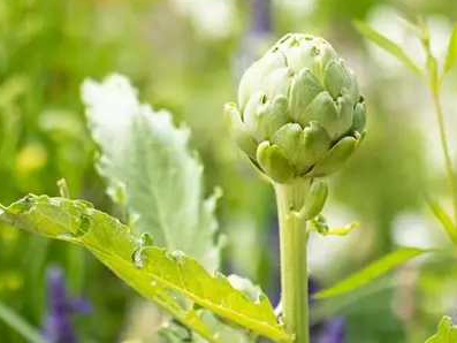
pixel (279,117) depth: 93.1 cm.
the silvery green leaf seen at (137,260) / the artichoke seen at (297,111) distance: 12.0 cm.
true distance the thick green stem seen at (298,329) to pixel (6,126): 71.5 cm.
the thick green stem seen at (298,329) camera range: 98.4 cm.
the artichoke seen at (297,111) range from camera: 92.8 cm.
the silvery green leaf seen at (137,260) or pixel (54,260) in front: The silvery green leaf seen at (137,260).
